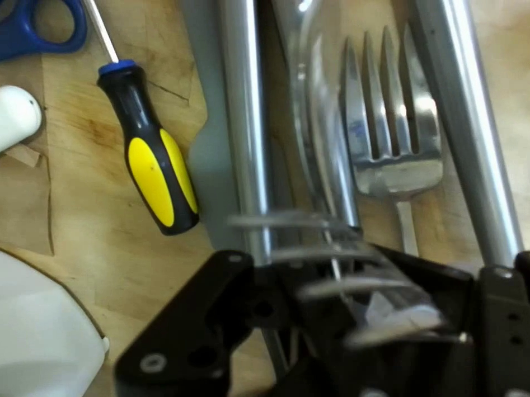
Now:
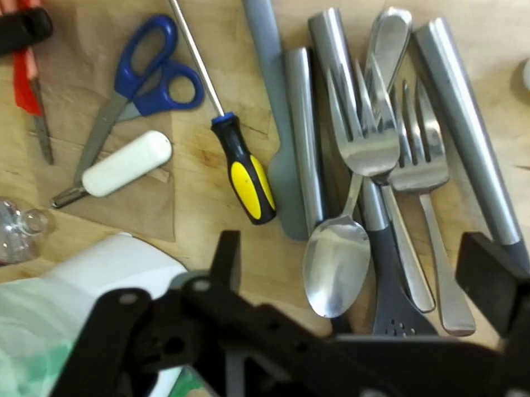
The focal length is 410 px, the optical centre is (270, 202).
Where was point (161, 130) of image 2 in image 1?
[25, 85]
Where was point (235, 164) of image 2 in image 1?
[135, 140]
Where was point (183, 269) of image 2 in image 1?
[67, 294]
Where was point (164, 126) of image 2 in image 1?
[30, 81]
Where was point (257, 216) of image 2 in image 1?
[169, 222]
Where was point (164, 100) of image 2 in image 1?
[26, 36]
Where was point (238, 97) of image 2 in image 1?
[144, 38]
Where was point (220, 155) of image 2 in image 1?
[116, 127]
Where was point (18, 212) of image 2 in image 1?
out of view
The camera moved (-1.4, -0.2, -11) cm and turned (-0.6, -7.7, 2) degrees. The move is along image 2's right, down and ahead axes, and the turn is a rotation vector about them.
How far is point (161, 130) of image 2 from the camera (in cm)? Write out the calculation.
Same point in image 1: (25, 85)
Lens distortion: small
Without the rotation = (25, 85) rotated by (0.6, 7.7, -2) degrees = (90, 96)
Disparity in x = 90 - 161 = -71 px
Pixels from centre = 90 - 270 = -180 px
Depth = (focal length * move right - pixels from centre * move ahead) / disparity = (410 * (-1.4) - (-180) * (-11)) / (-71) = (-574 - 1980) / (-71) = -2554 / (-71) = 36.0 cm
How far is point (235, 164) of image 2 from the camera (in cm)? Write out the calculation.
Same point in image 1: (135, 140)
Lens distortion: small
Without the rotation = (135, 140) rotated by (0.6, 7.7, -2) degrees = (192, 141)
Disparity in x = 192 - 235 = -43 px
Pixels from centre = 192 - 270 = -78 px
Depth = (focal length * move right - pixels from centre * move ahead) / disparity = (410 * (-1.4) - (-78) * (-11)) / (-43) = (-574 - 858) / (-43) = -1432 / (-43) = 33.3 cm
